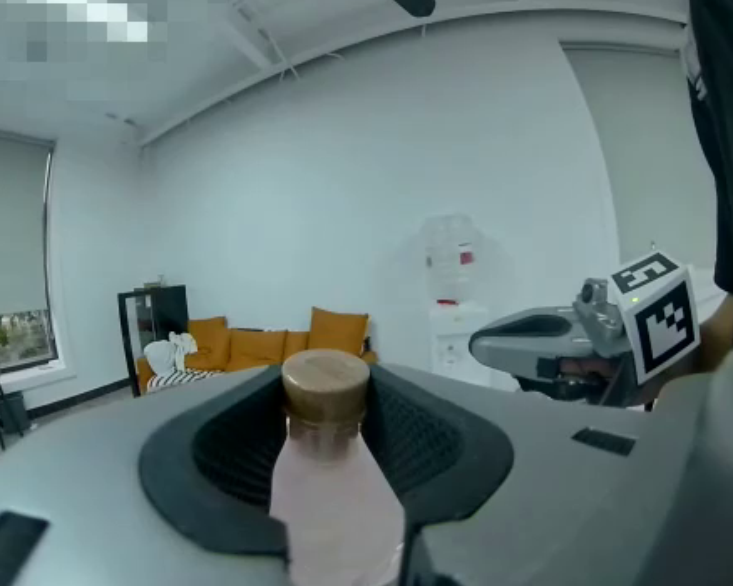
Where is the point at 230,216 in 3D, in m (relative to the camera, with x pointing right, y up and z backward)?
(-1.224, 0.669, -1.973)

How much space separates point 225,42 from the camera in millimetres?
1186

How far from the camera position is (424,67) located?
1.42 m

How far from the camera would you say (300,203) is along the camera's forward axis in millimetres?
1800

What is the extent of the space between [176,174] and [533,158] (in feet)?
10.84

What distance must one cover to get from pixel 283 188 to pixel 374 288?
3.508ft

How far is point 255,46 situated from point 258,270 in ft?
5.99

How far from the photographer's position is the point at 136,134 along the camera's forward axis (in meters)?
1.88

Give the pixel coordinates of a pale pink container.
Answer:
(330,493)

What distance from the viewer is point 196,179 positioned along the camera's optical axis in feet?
6.59

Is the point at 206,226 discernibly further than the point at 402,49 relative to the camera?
Yes

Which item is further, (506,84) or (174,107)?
(174,107)

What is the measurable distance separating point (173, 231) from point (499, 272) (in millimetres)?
3054

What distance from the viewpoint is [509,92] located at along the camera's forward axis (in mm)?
1336

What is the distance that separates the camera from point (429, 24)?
1.32 meters

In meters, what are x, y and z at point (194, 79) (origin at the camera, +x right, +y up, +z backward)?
(-1.552, 1.983, -1.469)

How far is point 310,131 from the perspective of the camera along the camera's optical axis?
1682 mm
